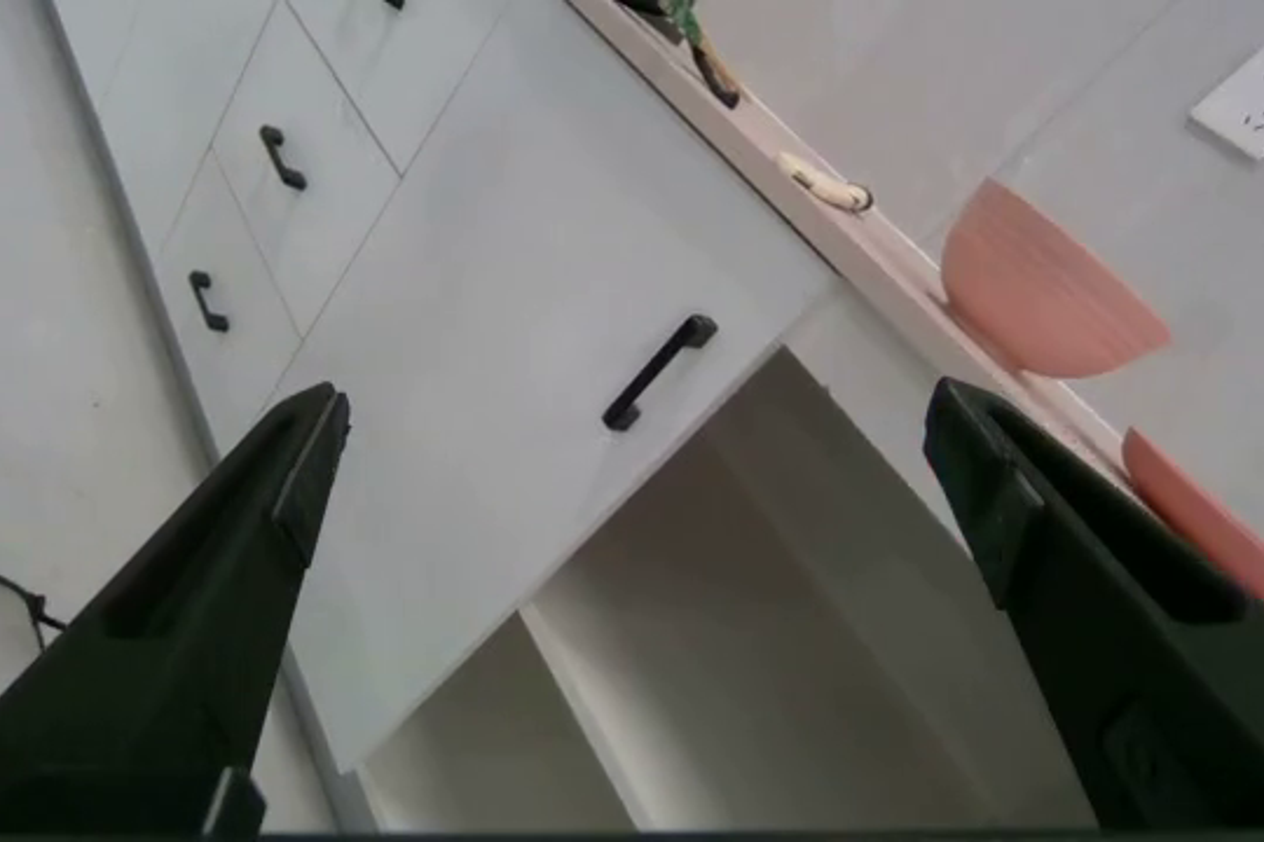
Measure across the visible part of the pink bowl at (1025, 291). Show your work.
Real size ~ 12.8 cm
Edges: (953, 229), (1115, 367)
Size in pixels = sqrt((1115 - 953)**2 + (367 - 229)**2) = 213 px
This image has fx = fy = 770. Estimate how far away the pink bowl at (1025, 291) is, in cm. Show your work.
Depth = focal length * real size / size in pixels = 770 * 12.8 / 213 = 46.3 cm
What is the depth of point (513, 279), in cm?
64.8
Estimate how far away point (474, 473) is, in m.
0.669
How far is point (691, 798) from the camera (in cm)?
54.8
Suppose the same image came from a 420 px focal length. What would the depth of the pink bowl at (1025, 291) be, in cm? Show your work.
Depth = focal length * real size / size in pixels = 420 * 12.8 / 213 = 25.2 cm
